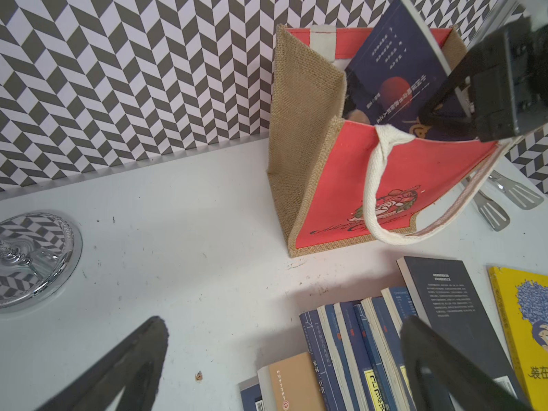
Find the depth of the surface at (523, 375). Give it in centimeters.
33.4 cm

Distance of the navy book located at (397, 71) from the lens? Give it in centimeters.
26.3 cm

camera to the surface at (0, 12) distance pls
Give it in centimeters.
26.5 cm

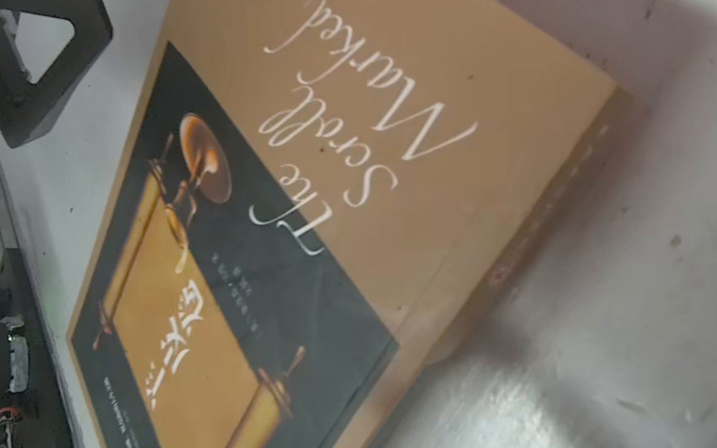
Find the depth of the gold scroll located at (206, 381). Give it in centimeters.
16.2 cm

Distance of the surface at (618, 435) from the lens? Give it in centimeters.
11.3 cm

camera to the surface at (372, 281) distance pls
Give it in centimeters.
11.9 cm

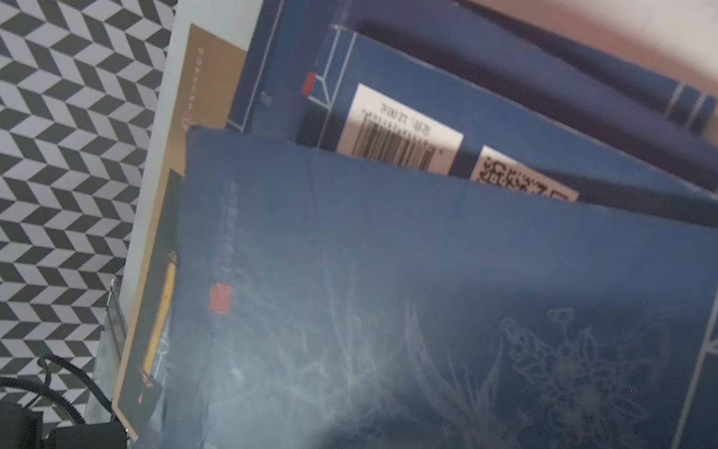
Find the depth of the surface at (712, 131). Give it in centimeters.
9.0 cm

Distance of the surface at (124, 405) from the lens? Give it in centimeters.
24.4 cm

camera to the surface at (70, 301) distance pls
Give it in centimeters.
63.9 cm

